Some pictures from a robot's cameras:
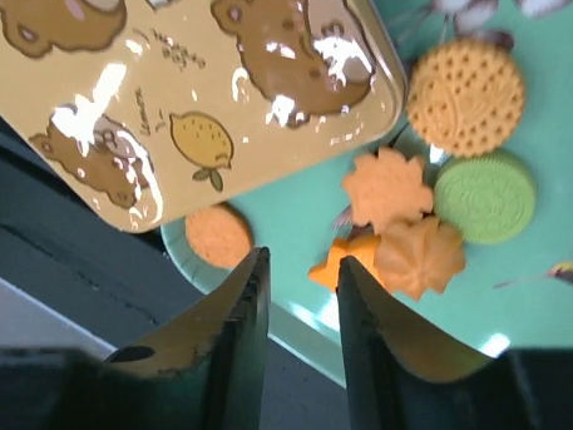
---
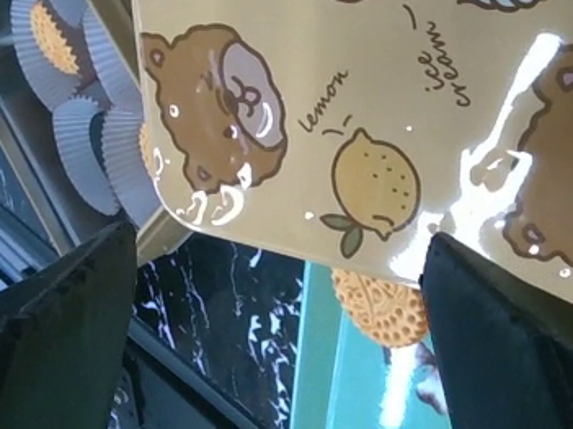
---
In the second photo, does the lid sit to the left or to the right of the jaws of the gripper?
right
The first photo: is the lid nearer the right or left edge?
left
